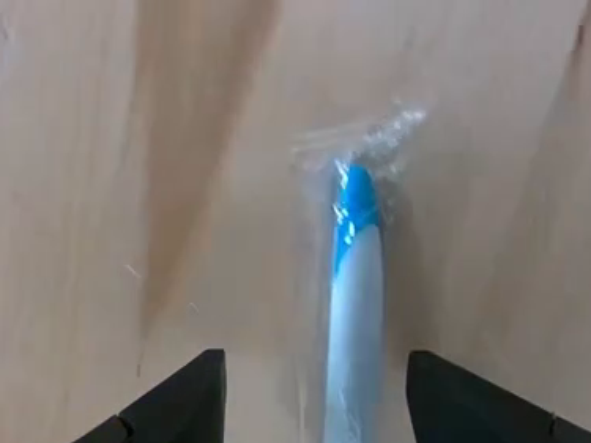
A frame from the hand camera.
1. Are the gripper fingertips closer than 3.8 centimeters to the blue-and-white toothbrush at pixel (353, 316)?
Yes
